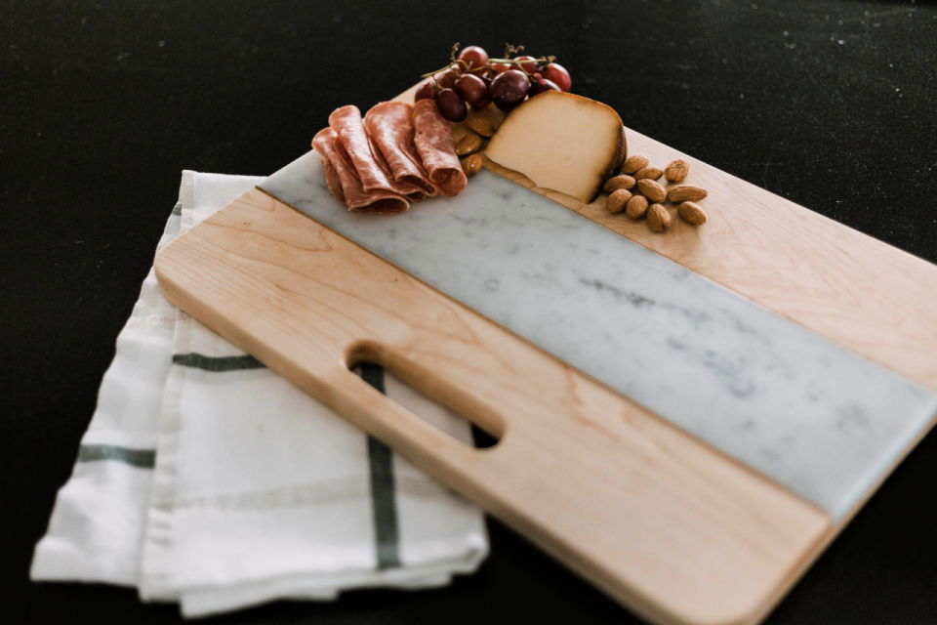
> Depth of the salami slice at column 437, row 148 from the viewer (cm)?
91.9 centimeters
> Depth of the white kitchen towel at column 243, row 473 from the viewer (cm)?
77.2 centimeters
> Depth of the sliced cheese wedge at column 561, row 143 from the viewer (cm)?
91.5 centimeters
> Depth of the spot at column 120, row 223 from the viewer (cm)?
95.1 centimeters
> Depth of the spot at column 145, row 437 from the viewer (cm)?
79.4 centimeters
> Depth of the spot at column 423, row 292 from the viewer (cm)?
84.8 centimeters
